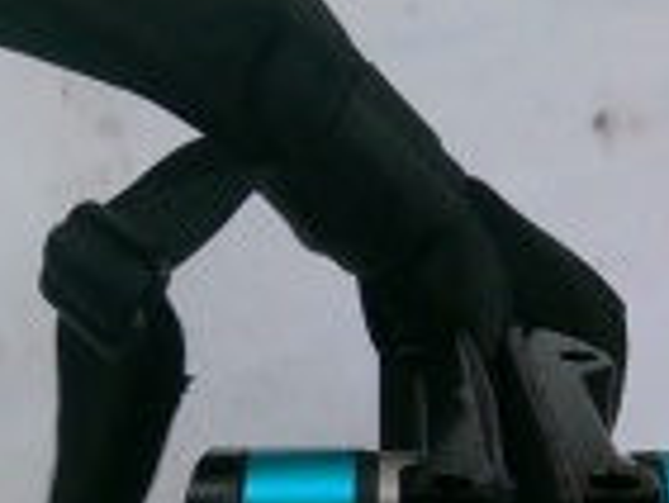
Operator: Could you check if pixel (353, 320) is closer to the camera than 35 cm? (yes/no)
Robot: Yes.
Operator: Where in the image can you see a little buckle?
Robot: (97, 272)
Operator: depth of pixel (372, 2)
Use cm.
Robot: 26.9 cm.
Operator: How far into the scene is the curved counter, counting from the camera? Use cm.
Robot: There isn't a curved counter in this view.
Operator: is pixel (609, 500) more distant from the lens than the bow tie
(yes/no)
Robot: No bow tie in view, so I can't say.
